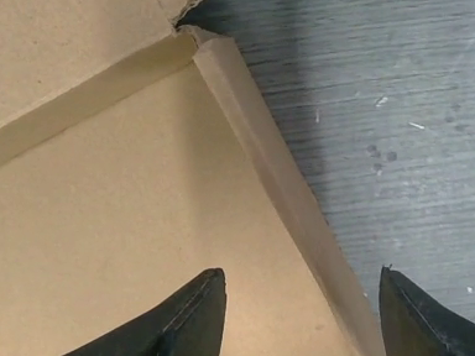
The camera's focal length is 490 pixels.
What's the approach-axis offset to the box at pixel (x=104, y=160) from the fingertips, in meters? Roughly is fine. 0.06m
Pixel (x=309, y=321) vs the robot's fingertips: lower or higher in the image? lower
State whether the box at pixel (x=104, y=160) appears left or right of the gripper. left
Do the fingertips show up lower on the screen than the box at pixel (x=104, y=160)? yes
